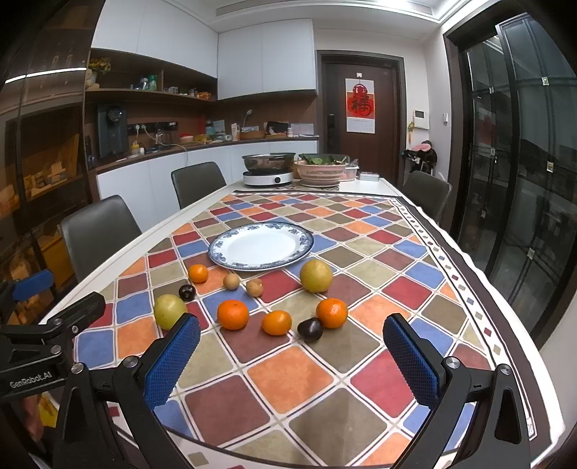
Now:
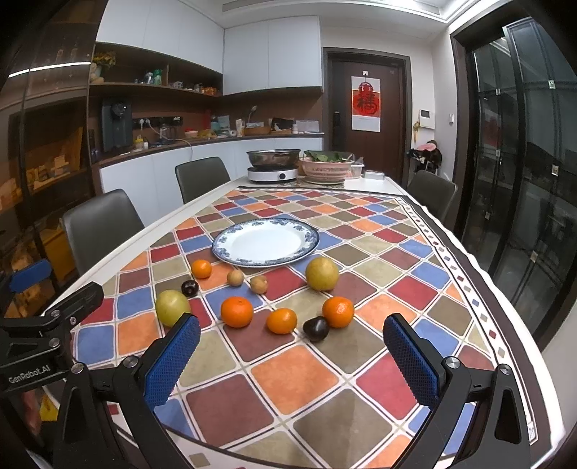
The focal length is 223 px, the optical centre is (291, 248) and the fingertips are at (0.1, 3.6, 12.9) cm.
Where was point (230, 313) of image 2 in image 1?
[226, 316]
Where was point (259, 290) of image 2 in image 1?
[255, 294]
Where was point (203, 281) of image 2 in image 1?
[200, 286]
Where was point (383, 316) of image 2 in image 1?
[378, 316]
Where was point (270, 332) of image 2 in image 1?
[266, 334]
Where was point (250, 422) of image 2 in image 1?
[247, 421]
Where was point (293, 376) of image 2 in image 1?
[287, 376]
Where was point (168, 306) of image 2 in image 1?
[166, 309]
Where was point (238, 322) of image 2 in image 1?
[234, 324]
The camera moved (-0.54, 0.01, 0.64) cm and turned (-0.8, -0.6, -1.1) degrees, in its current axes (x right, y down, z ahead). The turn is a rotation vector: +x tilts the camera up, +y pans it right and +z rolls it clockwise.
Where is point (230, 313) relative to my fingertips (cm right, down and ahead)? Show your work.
Same point in image 1: (226, 316)
Lens distortion: small
Without the rotation = (226, 316) rotated by (0.8, 0.6, 1.1) degrees = (228, 311)
Disparity in x = 228 - 230 = -2 px, too small to triangulate
Estimated depth ≈ 24.7 cm
Right of the camera ≈ -7.2 cm
Down from the camera ≈ 7.6 cm
Offset = (right, down, depth) - fingertips = (-7.2, 7.6, 24.7) - (0.1, 3.6, 12.9) = (-7.3, 4.0, 11.8) cm
Between the fingers? no
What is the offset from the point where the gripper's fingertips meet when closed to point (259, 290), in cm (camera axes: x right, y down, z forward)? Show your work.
Same point in image 1: (255, 294)
Lens distortion: small
Without the rotation = (255, 294) rotated by (0.8, 0.6, 1.1) degrees = (257, 290)
Disparity in x = 257 - 259 = -2 px, too small to triangulate
Estimated depth ≈ 31.0 cm
Right of the camera ≈ -4.6 cm
Down from the camera ≈ 6.0 cm
Offset = (right, down, depth) - fingertips = (-4.6, 6.0, 31.0) - (0.1, 3.6, 12.9) = (-4.7, 2.4, 18.1) cm
Between the fingers? no
